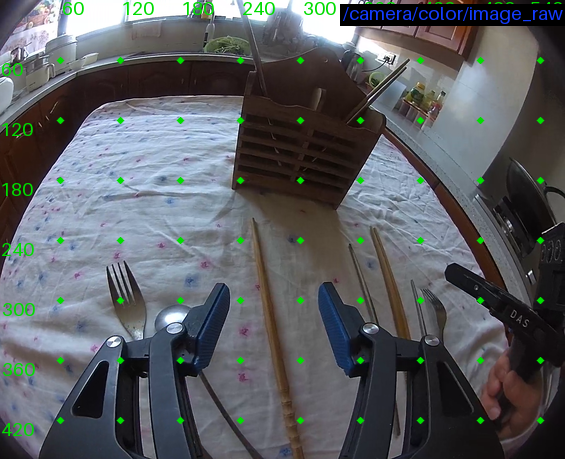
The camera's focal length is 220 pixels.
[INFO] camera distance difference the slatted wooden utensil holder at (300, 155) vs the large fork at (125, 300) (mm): 82
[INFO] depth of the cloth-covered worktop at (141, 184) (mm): 221
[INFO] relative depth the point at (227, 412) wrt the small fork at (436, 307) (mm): -88
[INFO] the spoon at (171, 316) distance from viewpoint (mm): 145
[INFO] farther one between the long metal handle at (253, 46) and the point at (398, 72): point at (398, 72)
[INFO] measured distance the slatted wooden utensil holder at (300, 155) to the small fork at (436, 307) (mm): 245
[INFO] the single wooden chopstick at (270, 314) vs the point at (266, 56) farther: point at (266, 56)
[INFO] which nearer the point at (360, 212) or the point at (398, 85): point at (360, 212)
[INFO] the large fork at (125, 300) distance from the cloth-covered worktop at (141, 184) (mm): 143
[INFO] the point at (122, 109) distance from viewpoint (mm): 328
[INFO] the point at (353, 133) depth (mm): 195
